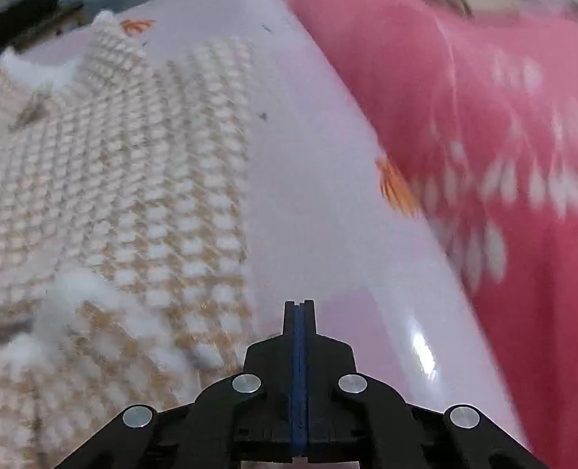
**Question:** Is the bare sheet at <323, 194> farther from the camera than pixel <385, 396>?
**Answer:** yes

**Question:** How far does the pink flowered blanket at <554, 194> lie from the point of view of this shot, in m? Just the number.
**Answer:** 0.15

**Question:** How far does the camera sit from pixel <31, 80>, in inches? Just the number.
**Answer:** 10

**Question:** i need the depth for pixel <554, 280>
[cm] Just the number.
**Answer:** 13

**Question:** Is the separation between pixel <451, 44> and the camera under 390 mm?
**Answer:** yes

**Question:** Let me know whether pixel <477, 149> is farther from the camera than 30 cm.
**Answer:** no

